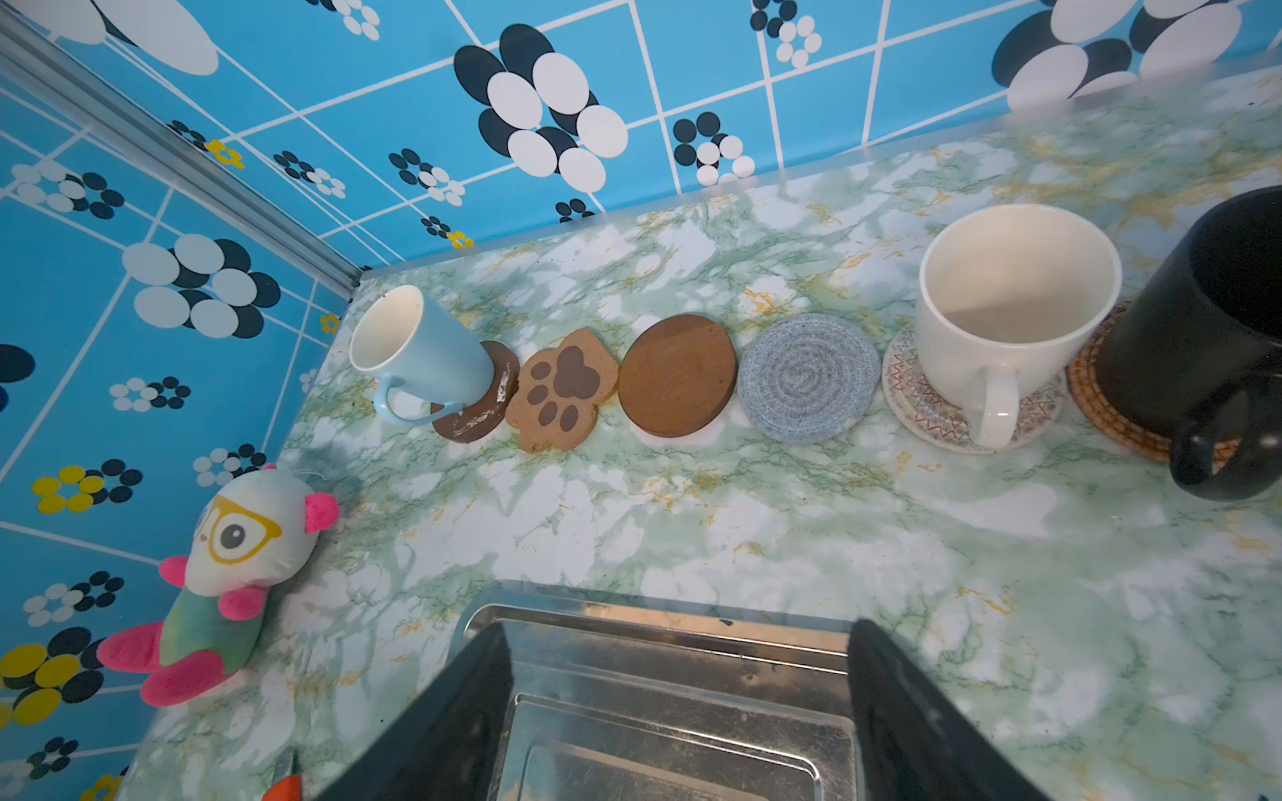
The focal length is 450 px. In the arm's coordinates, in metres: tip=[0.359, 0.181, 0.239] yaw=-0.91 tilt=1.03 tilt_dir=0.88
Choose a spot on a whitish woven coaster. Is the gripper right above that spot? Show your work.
Whitish woven coaster: pixel (923, 402)
Going straight down, the gripper lands at: (792, 665)
Error right in the picture ≈ 0.109 m
Error up in the picture ≈ 0.148 m
Picture right, in the arm's axes = (cos(yaw), sin(yaw)) = (cos(-0.91), sin(-0.91)) = (0.614, -0.790)
Picture up, in the arm's axes = (-sin(yaw), cos(yaw)) = (0.790, 0.614)
Move = error right · picture right + error up · picture up = 0.109 · (0.614, -0.790) + 0.148 · (0.790, 0.614) = (0.184, 0.005) m
Goal = tip + move = (0.359, 0.181) + (0.184, 0.005) = (0.543, 0.186) m
Length of the move = √(0.184² + 0.005²) = 0.184 m
Lined up (within 0.02 m)? 0.184 ≥ 0.02, so no
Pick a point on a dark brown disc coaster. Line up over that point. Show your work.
Dark brown disc coaster: pixel (479, 417)
Going straight down, the gripper lands at: (792, 665)
Error right in the picture ≈ -0.289 m
Error up in the picture ≈ 0.207 m
Picture right, in the arm's axes = (cos(yaw), sin(yaw)) = (cos(-0.91), sin(-0.91)) = (0.614, -0.790)
Picture up, in the arm's axes = (-sin(yaw), cos(yaw)) = (0.790, 0.614)
Move = error right · picture right + error up · picture up = -0.289 · (0.614, -0.790) + 0.207 · (0.790, 0.614) = (-0.014, 0.355) m
Goal = tip + move = (0.359, 0.181) + (-0.014, 0.355) = (0.345, 0.536) m
Length of the move = √((-0.014)² + 0.355²) = 0.355 m
Lined up before moving (within 0.02 m)? 0.355 ≥ 0.02, so no
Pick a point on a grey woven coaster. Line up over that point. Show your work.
Grey woven coaster: pixel (808, 379)
Going straight down, the gripper lands at: (792, 665)
Error right in the picture ≈ 0.037 m
Error up in the picture ≈ 0.181 m
Picture right, in the arm's axes = (cos(yaw), sin(yaw)) = (cos(-0.91), sin(-0.91)) = (0.614, -0.790)
Picture up, in the arm's axes = (-sin(yaw), cos(yaw)) = (0.790, 0.614)
Move = error right · picture right + error up · picture up = 0.037 · (0.614, -0.790) + 0.181 · (0.790, 0.614) = (0.166, 0.082) m
Goal = tip + move = (0.359, 0.181) + (0.166, 0.082) = (0.525, 0.263) m
Length of the move = √(0.166² + 0.082²) = 0.185 m
Lined up before moving (within 0.02 m)? 0.185 ≥ 0.02, so no
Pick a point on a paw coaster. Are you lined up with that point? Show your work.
Paw coaster: pixel (562, 387)
Going straight down, the gripper lands at: (792, 665)
Error right in the picture ≈ -0.192 m
Error up in the picture ≈ 0.222 m
Picture right, in the arm's axes = (cos(yaw), sin(yaw)) = (cos(-0.91), sin(-0.91)) = (0.614, -0.790)
Picture up, in the arm's axes = (-sin(yaw), cos(yaw)) = (0.790, 0.614)
Move = error right · picture right + error up · picture up = -0.192 · (0.614, -0.790) + 0.222 · (0.790, 0.614) = (0.057, 0.288) m
Goal = tip + move = (0.359, 0.181) + (0.057, 0.288) = (0.416, 0.469) m
Length of the move = √(0.057² + 0.288²) = 0.294 m
Lined up (within 0.02 m)? 0.294 ≥ 0.02, so no
